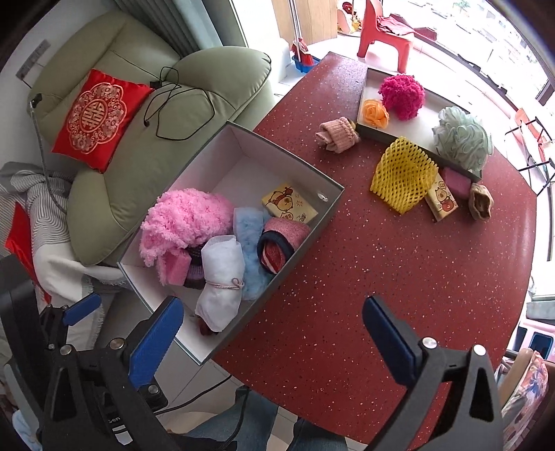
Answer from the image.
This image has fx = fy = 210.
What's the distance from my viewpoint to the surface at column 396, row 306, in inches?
11.2in from the camera.
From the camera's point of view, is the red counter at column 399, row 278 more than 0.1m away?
Yep.
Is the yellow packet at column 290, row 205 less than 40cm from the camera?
Yep.
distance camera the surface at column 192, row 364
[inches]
Around 34.2in.
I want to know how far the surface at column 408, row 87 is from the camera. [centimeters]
Looks like 27.7cm.
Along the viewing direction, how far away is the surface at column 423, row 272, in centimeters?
Close to 28.7cm.
